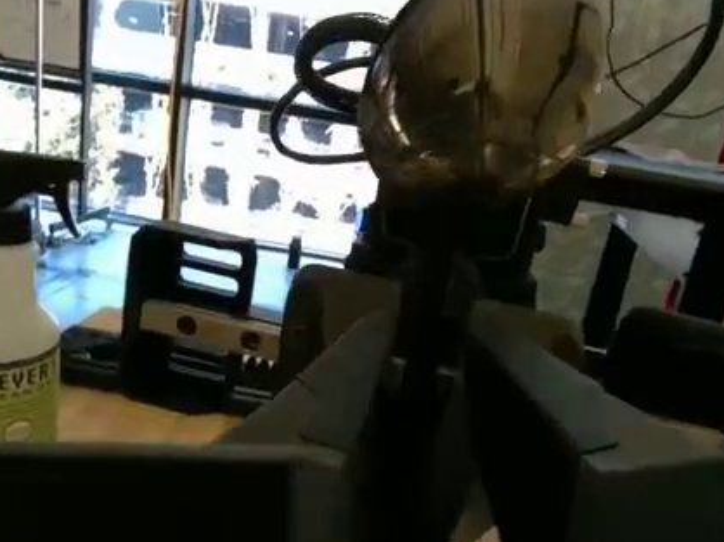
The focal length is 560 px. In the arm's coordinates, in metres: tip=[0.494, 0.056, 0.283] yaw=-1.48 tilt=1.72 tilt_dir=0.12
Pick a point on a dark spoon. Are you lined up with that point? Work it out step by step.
Dark spoon: at (484, 58)
Going straight down, the gripper lands at: (428, 343)
Error right in the image: about 0.001 m
Error up in the image: about 0.001 m
Image right, in the arm's axes = (cos(yaw), sin(yaw)) = (cos(-1.48), sin(-1.48)) = (0.091, -0.996)
Image up, in the arm's axes = (-sin(yaw), cos(yaw)) = (0.996, 0.091)
Move = error right * image right + error up * image up = 0.001 * (0.091, -0.996) + 0.001 * (0.996, 0.091) = (0.001, -0.001) m
New position = tip + move = (0.494, 0.056) + (0.001, -0.001) = (0.495, 0.055) m
Distance to move = sqrt(0.001^2 + (-0.001)^2) = 0.001 m
Lined up (within 0.02 m)? 0.001 < 0.02, so yes
